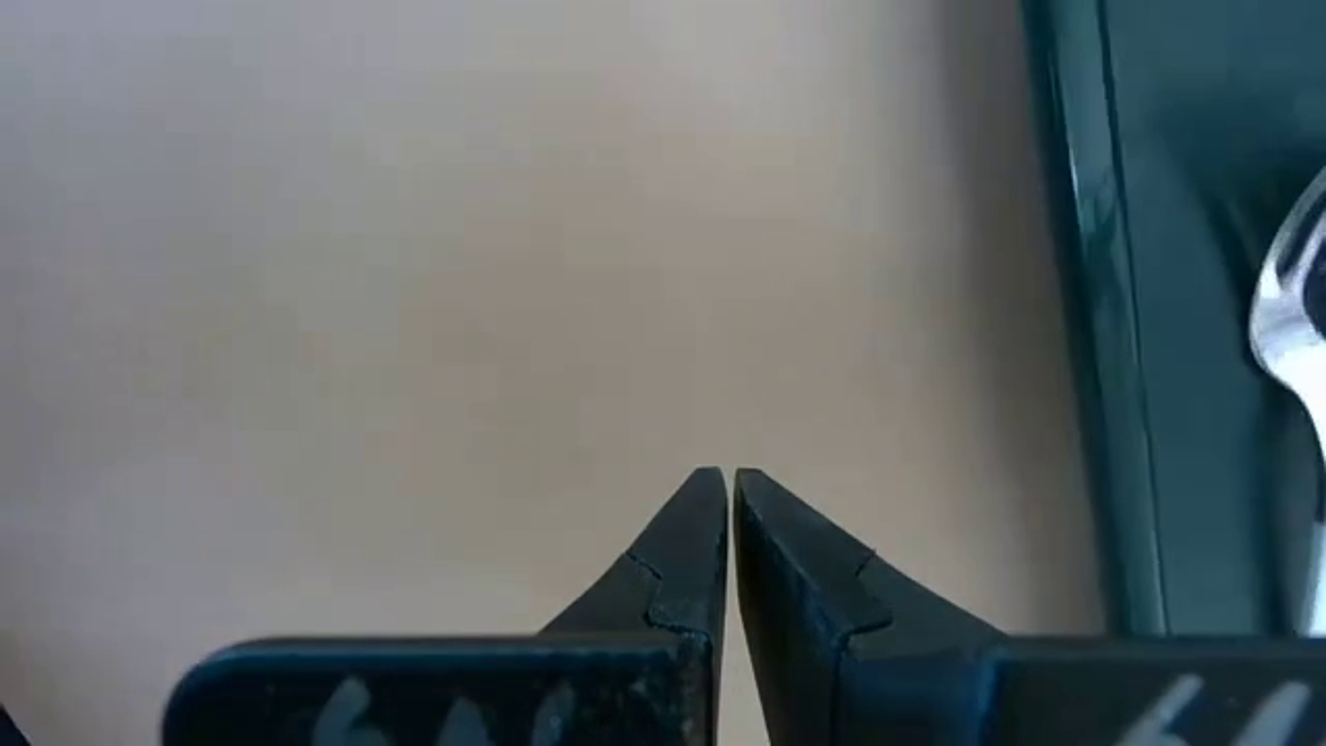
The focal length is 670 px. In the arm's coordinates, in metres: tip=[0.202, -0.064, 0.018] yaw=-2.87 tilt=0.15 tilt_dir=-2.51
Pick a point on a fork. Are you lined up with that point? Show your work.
Fork: at (1287, 338)
Going straight down, the gripper lands at: (690, 411)
Error right in the image ~ 0.134 m
Error up in the image ~ 0.015 m
Image right, in the arm's axes = (cos(yaw), sin(yaw)) = (cos(-2.87), sin(-2.87)) = (-0.963, -0.268)
Image up, in the arm's axes = (-sin(yaw), cos(yaw)) = (0.268, -0.963)
Move = error right * image right + error up * image up = 0.134 * (-0.963, -0.268) + 0.015 * (0.268, -0.963) = (-0.125, -0.050) m
Target = tip + move = (0.202, -0.064) + (-0.125, -0.050) = (0.077, -0.114) m
Length of the move = sqrt((-0.125)**2 + (-0.050)**2) = 0.135 m
Lined up (within 0.02 m)? 0.135 >= 0.02, so no
